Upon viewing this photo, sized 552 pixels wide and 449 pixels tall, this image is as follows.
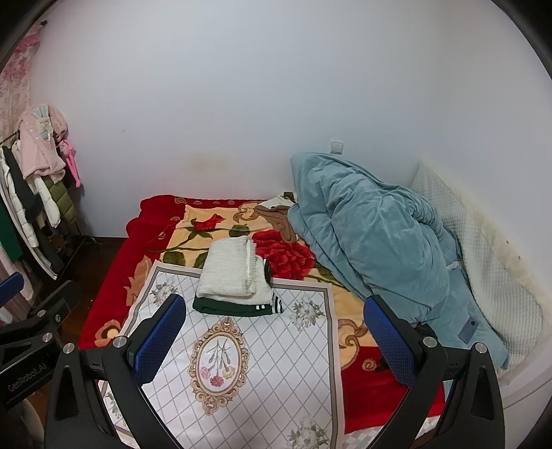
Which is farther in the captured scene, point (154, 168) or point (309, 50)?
point (154, 168)

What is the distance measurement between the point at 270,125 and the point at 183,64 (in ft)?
2.14

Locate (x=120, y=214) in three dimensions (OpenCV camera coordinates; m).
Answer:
(-1.294, -0.156, 1.437)

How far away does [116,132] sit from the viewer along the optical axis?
1.03 m

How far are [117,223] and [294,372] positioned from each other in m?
1.76

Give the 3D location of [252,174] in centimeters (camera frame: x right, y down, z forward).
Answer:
(-15.3, -37.1, 131.4)

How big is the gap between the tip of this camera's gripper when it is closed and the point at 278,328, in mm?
801

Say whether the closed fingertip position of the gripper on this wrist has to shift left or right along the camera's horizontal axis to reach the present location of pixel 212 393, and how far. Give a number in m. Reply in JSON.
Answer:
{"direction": "left", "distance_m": 0.234}

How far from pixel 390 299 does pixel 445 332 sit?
0.38 metres

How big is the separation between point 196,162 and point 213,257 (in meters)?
0.68

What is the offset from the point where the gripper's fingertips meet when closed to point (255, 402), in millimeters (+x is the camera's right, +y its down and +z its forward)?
(-78, 560, 454)

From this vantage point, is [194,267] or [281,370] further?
[194,267]

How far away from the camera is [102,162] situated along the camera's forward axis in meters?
1.14

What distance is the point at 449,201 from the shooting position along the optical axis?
1038 millimetres

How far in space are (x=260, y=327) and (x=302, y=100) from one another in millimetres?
1161

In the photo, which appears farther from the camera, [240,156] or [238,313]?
[240,156]

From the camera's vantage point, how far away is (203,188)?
4.484ft

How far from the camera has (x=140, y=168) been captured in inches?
48.18

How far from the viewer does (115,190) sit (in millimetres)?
1302

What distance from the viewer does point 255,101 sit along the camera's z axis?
1.02m

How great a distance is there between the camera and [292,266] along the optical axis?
1.11m

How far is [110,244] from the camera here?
4.847 ft

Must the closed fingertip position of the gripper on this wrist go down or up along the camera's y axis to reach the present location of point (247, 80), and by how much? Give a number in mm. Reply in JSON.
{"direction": "up", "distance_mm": 863}

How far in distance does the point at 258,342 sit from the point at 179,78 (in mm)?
1403

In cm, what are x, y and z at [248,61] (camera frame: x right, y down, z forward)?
(-15.5, -91.9, 87.1)
